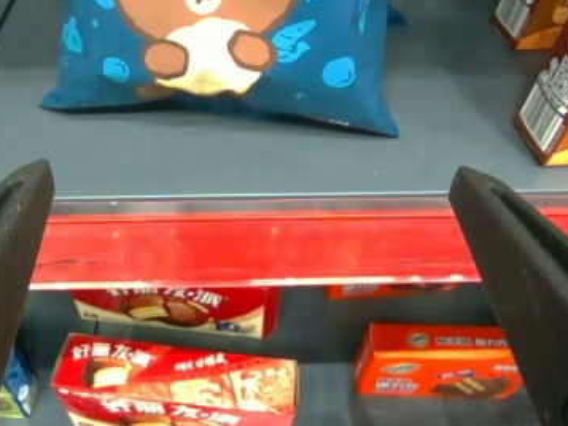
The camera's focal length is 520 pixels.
> farther from camera: point (339, 158) or the chip bag located at (221, 13)?
(a) the chip bag located at (221, 13) (b) point (339, 158)
b
> farther from camera: point (7, 34) or point (81, 78)?
(a) point (81, 78) (b) point (7, 34)
b
> point (385, 243) further than 0.2 m from cam
(a) Yes (b) No
a
